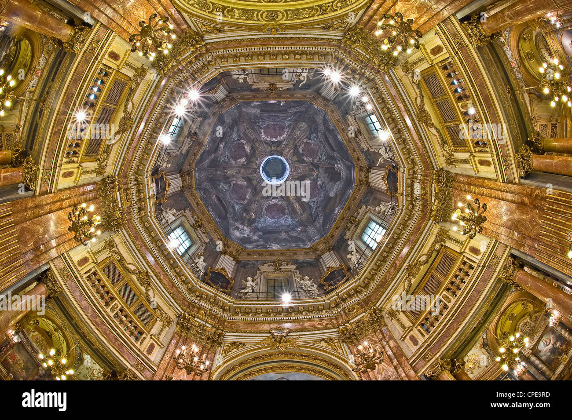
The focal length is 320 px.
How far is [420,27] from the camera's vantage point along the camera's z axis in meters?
12.9

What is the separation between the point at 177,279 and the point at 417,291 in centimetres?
1272

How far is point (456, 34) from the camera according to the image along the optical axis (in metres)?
12.0

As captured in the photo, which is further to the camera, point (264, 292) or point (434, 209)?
point (264, 292)

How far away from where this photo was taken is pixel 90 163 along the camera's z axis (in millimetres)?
14125

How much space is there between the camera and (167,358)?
15.1m

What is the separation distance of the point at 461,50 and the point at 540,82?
2860mm

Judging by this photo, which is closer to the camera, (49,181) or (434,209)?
(49,181)

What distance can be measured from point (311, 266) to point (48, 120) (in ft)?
56.8

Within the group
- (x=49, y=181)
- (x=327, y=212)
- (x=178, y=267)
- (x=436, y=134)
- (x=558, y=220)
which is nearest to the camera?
(x=558, y=220)

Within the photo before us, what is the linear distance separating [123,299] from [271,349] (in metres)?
7.63

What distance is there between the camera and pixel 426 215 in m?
16.6

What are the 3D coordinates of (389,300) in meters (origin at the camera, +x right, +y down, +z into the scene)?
(5.44, 4.76, 17.14)

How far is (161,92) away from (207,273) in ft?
36.5

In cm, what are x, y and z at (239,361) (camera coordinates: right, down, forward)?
(-233, 763, 1633)

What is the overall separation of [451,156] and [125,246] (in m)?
16.0

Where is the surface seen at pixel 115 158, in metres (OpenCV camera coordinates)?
(-8.01, -2.45, 15.30)

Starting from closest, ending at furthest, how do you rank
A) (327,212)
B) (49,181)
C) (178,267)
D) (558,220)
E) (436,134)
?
(558,220)
(49,181)
(436,134)
(178,267)
(327,212)

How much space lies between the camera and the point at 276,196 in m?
28.4

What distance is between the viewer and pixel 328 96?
869 inches

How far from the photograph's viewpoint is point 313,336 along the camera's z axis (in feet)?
56.7

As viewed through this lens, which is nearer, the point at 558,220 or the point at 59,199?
the point at 558,220

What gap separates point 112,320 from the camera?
45.2 feet
